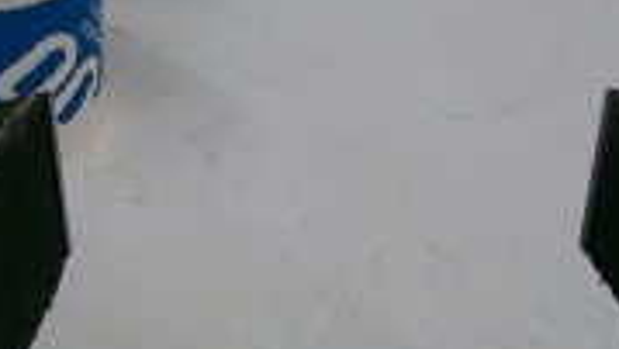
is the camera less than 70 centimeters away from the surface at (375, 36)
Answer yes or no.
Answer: Yes
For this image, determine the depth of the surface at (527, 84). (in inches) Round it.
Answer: Roughly 12 inches.
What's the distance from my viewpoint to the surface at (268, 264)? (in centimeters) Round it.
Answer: 24 centimeters.
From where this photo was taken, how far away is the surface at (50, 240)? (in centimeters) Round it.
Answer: Depth: 10 centimeters.
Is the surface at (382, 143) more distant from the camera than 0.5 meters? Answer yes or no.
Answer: No
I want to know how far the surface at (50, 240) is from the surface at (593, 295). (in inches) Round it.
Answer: The distance is about 7 inches.
